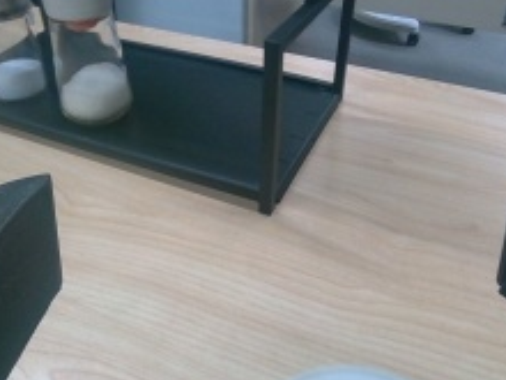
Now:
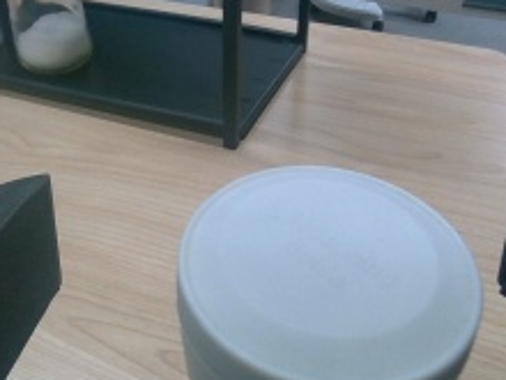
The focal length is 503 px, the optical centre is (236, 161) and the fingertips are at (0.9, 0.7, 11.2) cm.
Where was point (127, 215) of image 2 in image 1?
[165, 287]
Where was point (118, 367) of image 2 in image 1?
out of view
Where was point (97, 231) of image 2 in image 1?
[136, 304]
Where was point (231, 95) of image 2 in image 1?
[268, 161]
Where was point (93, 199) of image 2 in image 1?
[132, 267]
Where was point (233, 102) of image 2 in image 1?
[270, 167]
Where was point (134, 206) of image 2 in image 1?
[171, 277]
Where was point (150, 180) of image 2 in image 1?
[187, 248]
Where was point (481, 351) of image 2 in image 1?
out of view
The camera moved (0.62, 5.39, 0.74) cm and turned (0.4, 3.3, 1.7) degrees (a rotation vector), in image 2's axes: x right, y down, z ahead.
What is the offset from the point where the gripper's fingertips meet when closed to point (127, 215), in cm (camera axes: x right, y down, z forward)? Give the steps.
Same point in image 1: (165, 287)
Lens distortion: small
Corrected for the turn = (165, 287) rotated by (-0.4, -3.3, -1.7) degrees = (139, 294)
Parallax in y = 294 - 215 = 79 px
Pixels from centre = 294 - 161 = 133 px
Depth = (focal length * move down - pixels from centre * move ahead) / parallax = (503 * 5.39 - 133 * 0.74) / 79 = (2711.17 - 98.42) / 79 = 2612.75 / 79 = 33.1 cm
Right of the camera = (x - centre x) * depth / focal length = (127 - 236) * 33.1 / 503 = -7.2 cm
Down from the camera = (y - centre y) * depth / focal length = (215 - 161) * 33.1 / 503 = 3.6 cm
Offset = (right, down, depth) - fingertips = (-7.2, 3.6, 33.1) - (0.9, 0.7, 11.2) = (-8.1, 2.9, 21.9) cm
Between the fingers? no
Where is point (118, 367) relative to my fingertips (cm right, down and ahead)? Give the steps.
Same point in image 1: out of view, so can't triangulate
Depth by eye: about 23.6 cm
Right of the camera = (x - centre x) * depth / focal length = (118 - 236) * 23.6 / 503 = -5.5 cm
Down from the camera = (y - centre y) * depth / focal length = (367 - 161) * 23.6 / 503 = 9.7 cm
Offset = (right, down, depth) - fingertips = (-5.5, 9.7, 23.6) - (0.9, 0.7, 11.2) = (-6.4, 9.0, 12.4) cm
Between the fingers? no
